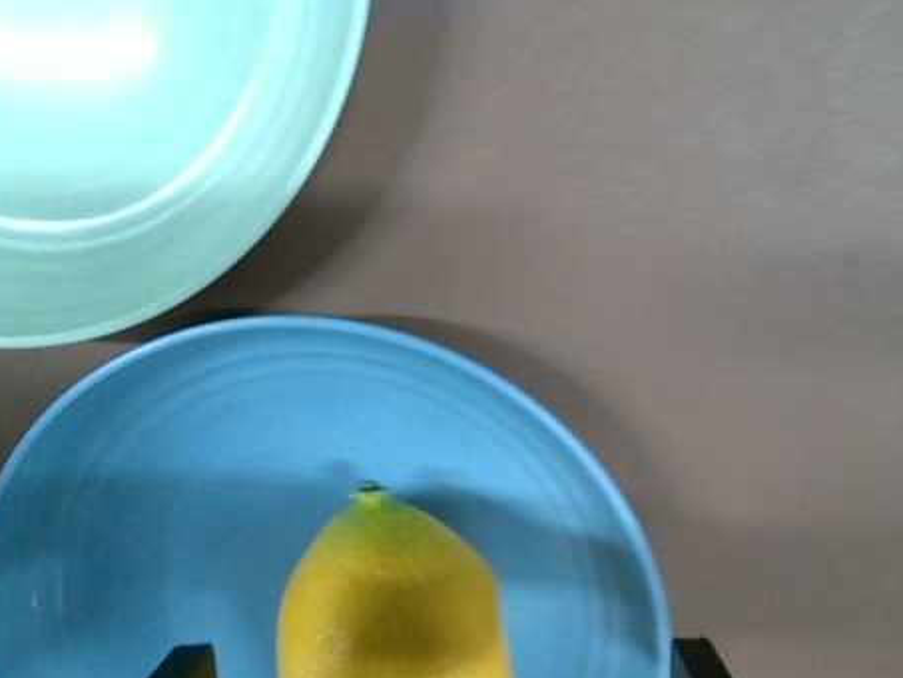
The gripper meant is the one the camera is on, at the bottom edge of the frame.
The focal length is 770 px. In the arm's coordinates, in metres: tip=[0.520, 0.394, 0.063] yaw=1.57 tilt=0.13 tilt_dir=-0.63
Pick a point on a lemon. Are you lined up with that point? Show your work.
Lemon: at (397, 669)
Spot straight below the gripper: (456, 607)
Offset right in the picture ~ -0.012 m
Offset up in the picture ~ -0.009 m
Picture right, in the arm's axes = (cos(yaw), sin(yaw)) = (cos(1.57), sin(1.57)) = (0.001, 1.000)
Picture up, in the arm's axes = (-sin(yaw), cos(yaw)) = (-1.000, 0.001)
Move = offset right * picture right + offset up * picture up = -0.012 * (0.001, 1.000) + (-0.009) * (-1.000, 0.001) = (0.009, -0.012) m
Target = tip + move = (0.520, 0.394) + (0.009, -0.012) = (0.529, 0.382) m
Length of the move = sqrt(0.009**2 + (-0.012)**2) = 0.015 m
Lined up (within 0.02 m)? 0.015 < 0.02, so yes
